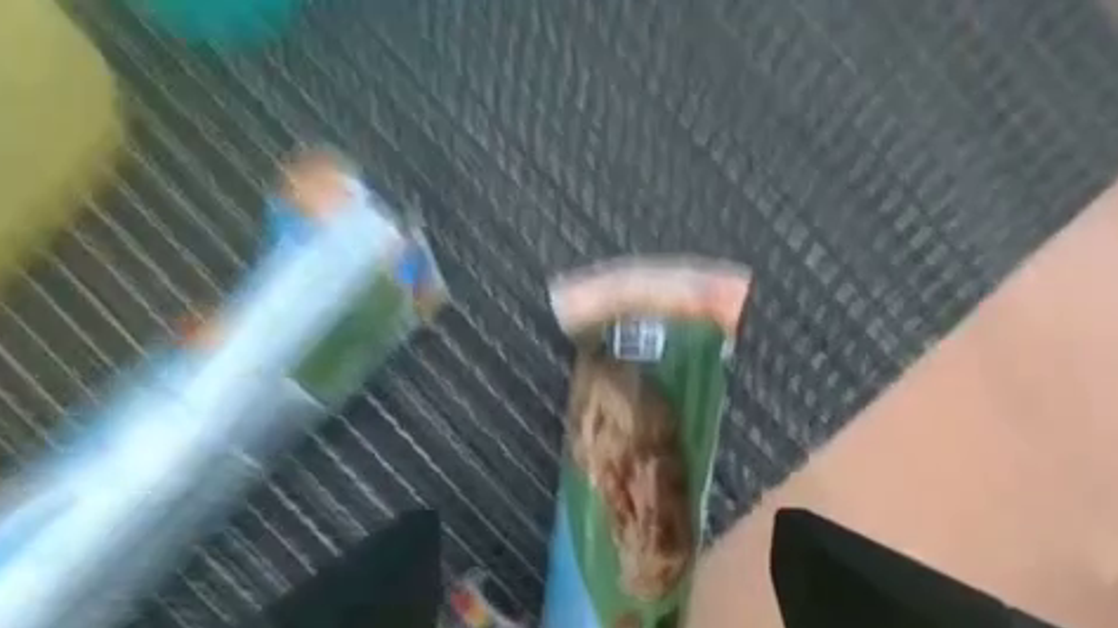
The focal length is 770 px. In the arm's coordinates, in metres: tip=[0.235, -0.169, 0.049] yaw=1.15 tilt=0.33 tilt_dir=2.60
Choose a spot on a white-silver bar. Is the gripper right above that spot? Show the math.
White-silver bar: pixel (175, 482)
Where the gripper would land: (564, 504)
Gap right in the picture ~ -0.079 m
Gap up in the picture ~ 0.005 m
Picture right, in the arm's axes = (cos(yaw), sin(yaw)) = (cos(1.15), sin(1.15)) = (0.408, 0.913)
Picture up, in the arm's axes = (-sin(yaw), cos(yaw)) = (-0.913, 0.408)
Move = gap right * picture right + gap up * picture up = -0.079 * (0.408, 0.913) + 0.005 * (-0.913, 0.408) = (-0.037, -0.070) m
Target = tip + move = (0.235, -0.169) + (-0.037, -0.070) = (0.198, -0.239) m
Length of the move = sqrt((-0.037)**2 + (-0.070)**2) = 0.079 m
Lined up (within 0.02 m)? 0.079 >= 0.02, so no
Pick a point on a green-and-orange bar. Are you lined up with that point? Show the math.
Green-and-orange bar: pixel (633, 532)
Where the gripper would land: (564, 504)
Gap right in the picture ~ 0.014 m
Gap up in the picture ~ -0.006 m
Picture right, in the arm's axes = (cos(yaw), sin(yaw)) = (cos(1.15), sin(1.15)) = (0.408, 0.913)
Picture up, in the arm's axes = (-sin(yaw), cos(yaw)) = (-0.913, 0.408)
Move = gap right * picture right + gap up * picture up = 0.014 * (0.408, 0.913) + (-0.006) * (-0.913, 0.408) = (0.011, 0.010) m
Target = tip + move = (0.235, -0.169) + (0.011, 0.010) = (0.246, -0.159) m
Length of the move = sqrt(0.011**2 + 0.010**2) = 0.015 m
Lined up (within 0.02 m)? 0.015 < 0.02, so yes
